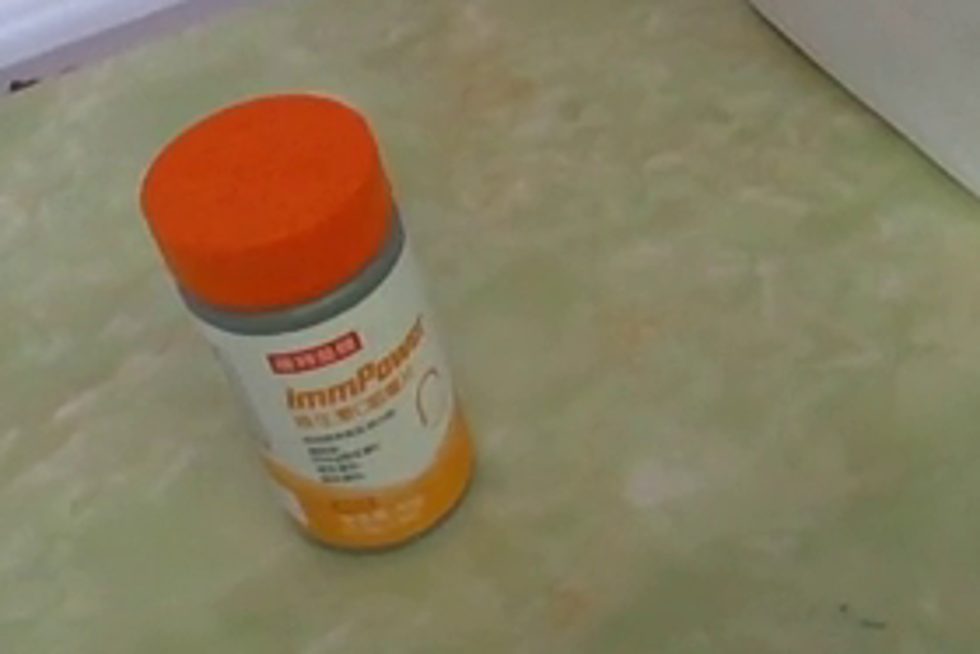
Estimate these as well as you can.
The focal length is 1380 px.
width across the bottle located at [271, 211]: 5 cm
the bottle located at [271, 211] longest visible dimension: 11 cm
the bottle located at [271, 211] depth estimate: 28 cm
